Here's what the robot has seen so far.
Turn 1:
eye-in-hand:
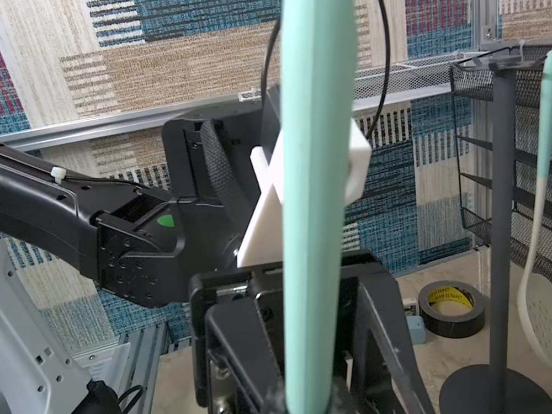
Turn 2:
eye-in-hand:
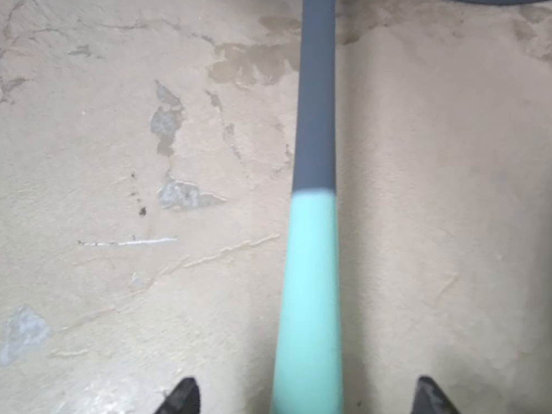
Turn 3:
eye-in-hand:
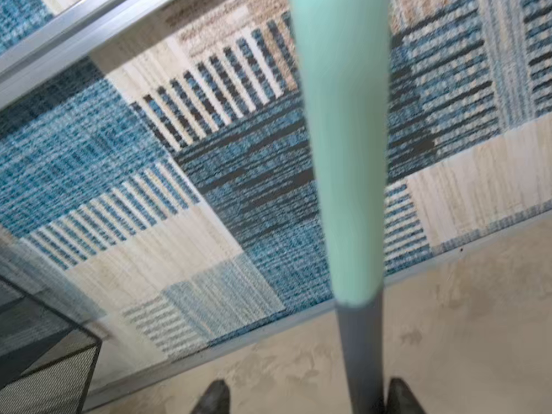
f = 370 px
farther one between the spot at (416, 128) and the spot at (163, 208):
The spot at (163, 208)
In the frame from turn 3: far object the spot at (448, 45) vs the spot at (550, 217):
The spot at (550, 217)
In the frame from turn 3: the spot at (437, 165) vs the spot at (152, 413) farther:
The spot at (152, 413)
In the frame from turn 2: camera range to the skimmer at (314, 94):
12.8 cm
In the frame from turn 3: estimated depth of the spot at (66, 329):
50.4 cm
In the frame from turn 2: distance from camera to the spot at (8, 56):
21.2 cm
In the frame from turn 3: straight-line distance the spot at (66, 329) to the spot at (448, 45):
54.1 cm
